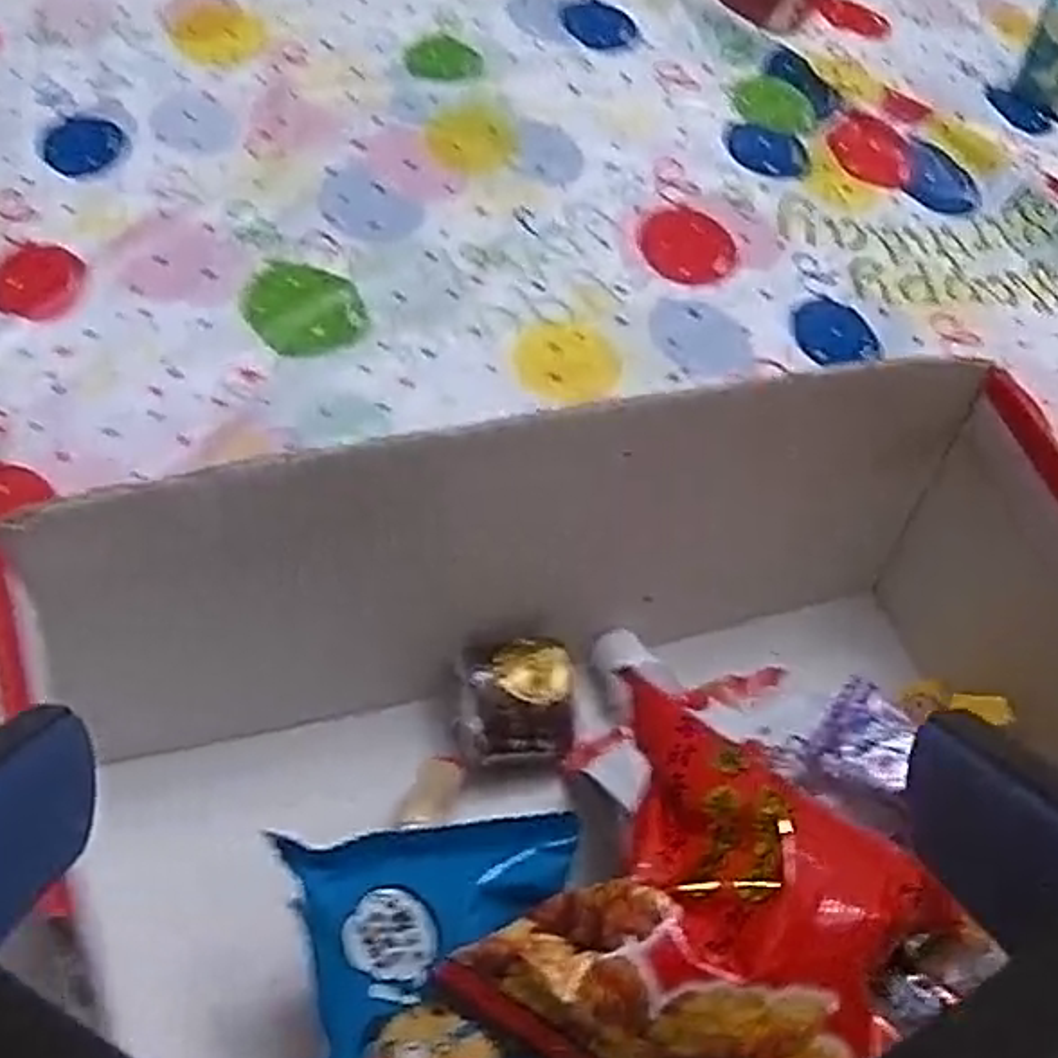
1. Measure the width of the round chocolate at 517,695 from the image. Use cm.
Around 3.3 cm, I'd say.
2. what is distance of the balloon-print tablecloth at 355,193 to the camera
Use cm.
54.9 cm.
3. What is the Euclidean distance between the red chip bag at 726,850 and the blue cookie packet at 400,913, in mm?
The distance is about 69 mm.
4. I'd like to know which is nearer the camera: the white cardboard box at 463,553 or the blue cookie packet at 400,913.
Closer: the blue cookie packet
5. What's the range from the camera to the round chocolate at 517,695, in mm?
It's about 363 mm away.
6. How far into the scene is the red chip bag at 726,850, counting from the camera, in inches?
Looks like 10.4 in.
